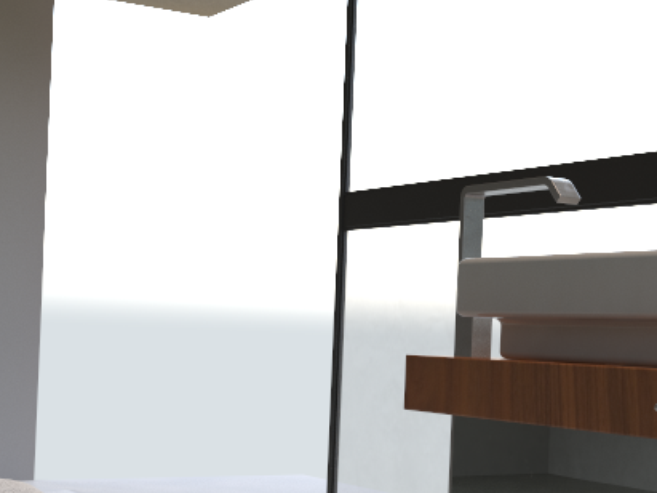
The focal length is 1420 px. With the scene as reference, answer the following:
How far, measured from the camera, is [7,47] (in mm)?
6837

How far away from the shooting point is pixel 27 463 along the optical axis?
6.80 meters

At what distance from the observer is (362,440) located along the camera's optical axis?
5877 mm

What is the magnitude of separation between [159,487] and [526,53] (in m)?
2.73

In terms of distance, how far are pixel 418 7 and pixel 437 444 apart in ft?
5.93

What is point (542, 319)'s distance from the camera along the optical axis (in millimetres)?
2001

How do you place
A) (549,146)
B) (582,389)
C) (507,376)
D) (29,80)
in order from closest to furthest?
(582,389) < (507,376) < (549,146) < (29,80)

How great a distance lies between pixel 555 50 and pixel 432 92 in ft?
2.31

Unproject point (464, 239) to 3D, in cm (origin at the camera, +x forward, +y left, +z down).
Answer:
(235, -23, -1)

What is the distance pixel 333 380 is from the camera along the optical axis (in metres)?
3.44

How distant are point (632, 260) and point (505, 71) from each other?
12.4ft

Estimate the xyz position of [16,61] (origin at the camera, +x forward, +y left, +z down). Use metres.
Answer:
(6.85, 1.44, -0.85)

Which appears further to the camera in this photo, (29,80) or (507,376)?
(29,80)

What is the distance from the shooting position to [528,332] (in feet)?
6.71

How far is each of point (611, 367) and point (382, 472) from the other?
13.3ft

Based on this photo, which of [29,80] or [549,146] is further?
[29,80]

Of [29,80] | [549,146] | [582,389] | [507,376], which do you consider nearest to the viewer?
[582,389]

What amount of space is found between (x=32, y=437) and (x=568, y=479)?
5288 millimetres

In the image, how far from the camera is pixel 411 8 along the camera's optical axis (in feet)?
19.5

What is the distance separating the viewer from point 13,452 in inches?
266

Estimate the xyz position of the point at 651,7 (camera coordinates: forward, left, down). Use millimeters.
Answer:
(4910, -1124, -832)

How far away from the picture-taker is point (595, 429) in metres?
1.73
